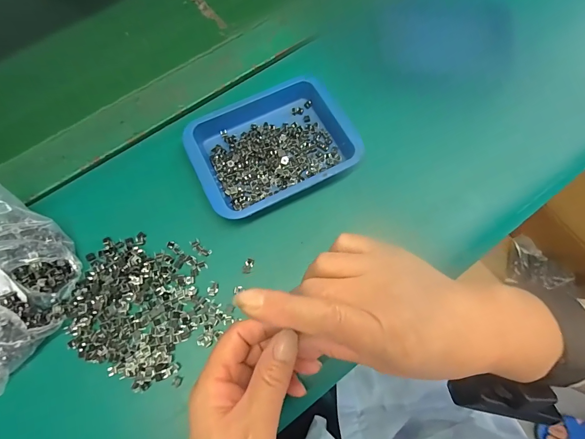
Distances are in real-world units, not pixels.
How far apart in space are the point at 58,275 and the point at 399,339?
285 mm

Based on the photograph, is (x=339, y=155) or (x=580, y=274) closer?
(x=339, y=155)

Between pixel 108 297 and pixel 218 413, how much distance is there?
16.2 cm

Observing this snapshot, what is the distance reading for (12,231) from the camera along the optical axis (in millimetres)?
283

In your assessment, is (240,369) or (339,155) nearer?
(240,369)

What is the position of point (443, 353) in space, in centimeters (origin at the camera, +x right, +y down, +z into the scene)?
(8.1, 7.2, 17.5)

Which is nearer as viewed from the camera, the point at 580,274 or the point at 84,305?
the point at 84,305

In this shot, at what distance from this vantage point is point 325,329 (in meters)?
0.15

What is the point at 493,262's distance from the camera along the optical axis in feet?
3.38

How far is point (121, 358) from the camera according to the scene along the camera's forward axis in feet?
0.88

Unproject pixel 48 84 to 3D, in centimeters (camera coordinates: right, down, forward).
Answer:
(-32.4, -17.9, 43.2)

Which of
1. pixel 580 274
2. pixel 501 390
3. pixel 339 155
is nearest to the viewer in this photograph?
pixel 501 390

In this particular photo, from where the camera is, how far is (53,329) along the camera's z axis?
0.27 m

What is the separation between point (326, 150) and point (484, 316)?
0.683 ft

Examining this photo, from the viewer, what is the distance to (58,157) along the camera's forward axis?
0.33 metres

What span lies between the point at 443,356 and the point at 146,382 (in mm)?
227

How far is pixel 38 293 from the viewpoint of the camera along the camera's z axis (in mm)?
277

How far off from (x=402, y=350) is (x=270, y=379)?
7.7 centimetres

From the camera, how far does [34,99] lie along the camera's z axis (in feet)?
1.42

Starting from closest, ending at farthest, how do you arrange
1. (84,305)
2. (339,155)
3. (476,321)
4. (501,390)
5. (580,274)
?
(476,321) < (501,390) < (84,305) < (339,155) < (580,274)

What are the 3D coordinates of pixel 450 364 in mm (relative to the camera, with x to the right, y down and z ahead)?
(86, 79, 178)

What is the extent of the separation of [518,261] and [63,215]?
116.1 cm

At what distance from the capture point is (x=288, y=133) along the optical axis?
341 millimetres
